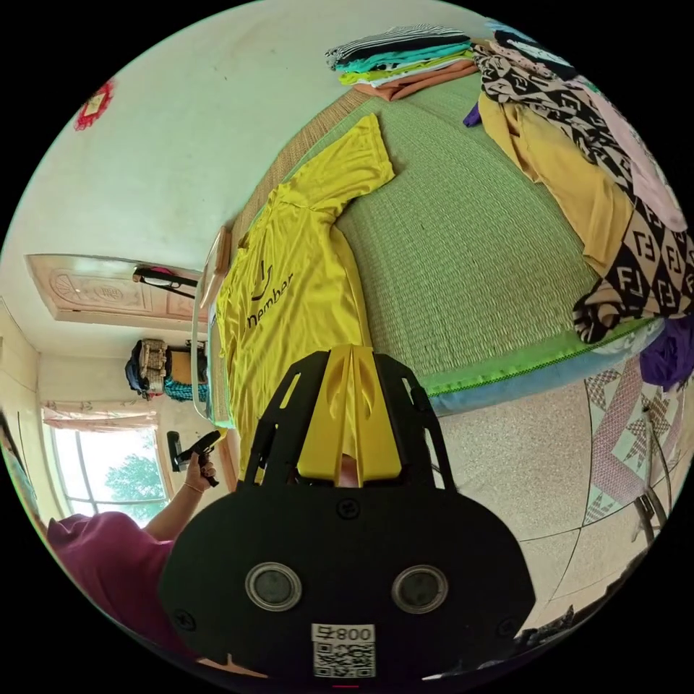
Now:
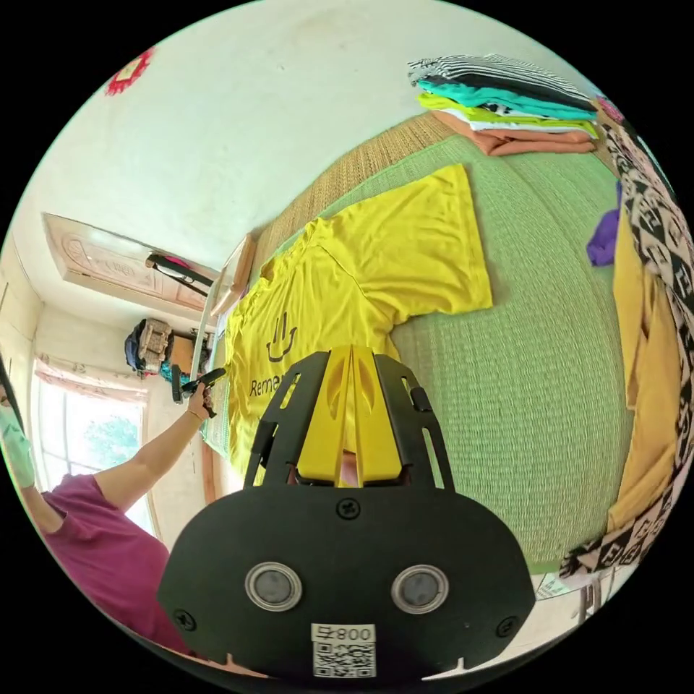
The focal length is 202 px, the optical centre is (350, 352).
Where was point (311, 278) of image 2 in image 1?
[278, 226]
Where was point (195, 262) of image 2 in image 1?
[178, 267]
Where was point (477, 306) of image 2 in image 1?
[385, 179]
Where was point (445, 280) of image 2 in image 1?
[365, 177]
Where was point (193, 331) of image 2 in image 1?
[188, 343]
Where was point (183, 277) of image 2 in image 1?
[170, 284]
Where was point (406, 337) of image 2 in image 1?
[347, 221]
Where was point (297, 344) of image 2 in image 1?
[273, 275]
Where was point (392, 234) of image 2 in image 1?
[330, 172]
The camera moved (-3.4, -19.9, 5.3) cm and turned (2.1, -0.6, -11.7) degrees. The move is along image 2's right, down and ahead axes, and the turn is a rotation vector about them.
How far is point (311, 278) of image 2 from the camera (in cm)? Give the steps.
Match in image 1: (278, 226)
Lens distortion: too large to triangulate
Depth by eye ~ 45.9 cm
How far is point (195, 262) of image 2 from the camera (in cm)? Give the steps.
Match in image 1: (178, 267)
Lens distortion: too large to triangulate
Depth by eye ~ 101.1 cm
